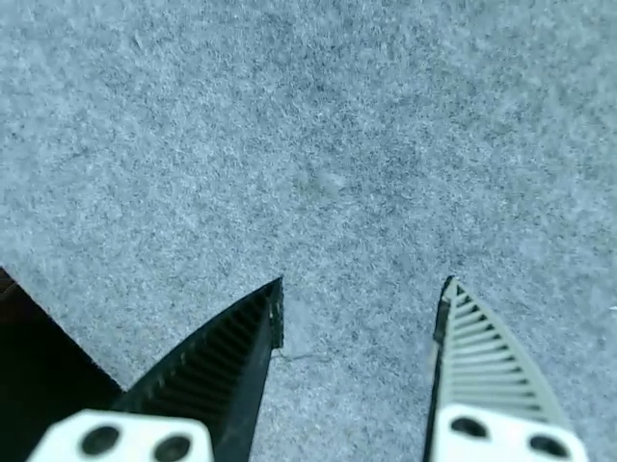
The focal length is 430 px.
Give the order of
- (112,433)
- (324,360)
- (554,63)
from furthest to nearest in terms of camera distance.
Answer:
(324,360)
(554,63)
(112,433)

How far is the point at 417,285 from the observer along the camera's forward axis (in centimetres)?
18.6

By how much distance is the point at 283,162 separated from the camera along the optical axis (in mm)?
183

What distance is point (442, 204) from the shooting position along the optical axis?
0.178m

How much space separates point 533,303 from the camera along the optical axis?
0.598ft

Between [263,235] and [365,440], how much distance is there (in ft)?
0.357

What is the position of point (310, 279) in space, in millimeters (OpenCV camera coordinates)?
(2, 22, 192)

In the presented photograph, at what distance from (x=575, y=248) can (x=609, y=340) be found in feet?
0.142

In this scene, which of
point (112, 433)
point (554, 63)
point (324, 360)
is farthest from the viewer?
point (324, 360)

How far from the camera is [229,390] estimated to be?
0.089 meters

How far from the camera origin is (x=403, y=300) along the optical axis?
7.42 inches

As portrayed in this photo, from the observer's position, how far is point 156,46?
0.585 feet

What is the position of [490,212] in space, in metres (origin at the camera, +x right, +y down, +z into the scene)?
(0.074, -0.007, 0.177)

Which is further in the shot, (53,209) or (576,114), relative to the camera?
(53,209)

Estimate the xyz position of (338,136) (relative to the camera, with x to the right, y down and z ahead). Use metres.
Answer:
(0.013, -0.038, 0.177)

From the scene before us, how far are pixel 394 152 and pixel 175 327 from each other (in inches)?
5.05

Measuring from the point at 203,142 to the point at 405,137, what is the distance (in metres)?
0.084

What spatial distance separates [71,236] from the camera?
202mm

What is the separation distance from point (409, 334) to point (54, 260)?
0.549 feet

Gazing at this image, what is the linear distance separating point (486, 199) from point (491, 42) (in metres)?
0.059

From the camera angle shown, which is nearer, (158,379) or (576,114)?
(158,379)

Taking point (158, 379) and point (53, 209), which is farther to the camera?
point (53, 209)

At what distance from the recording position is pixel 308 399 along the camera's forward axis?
206 mm
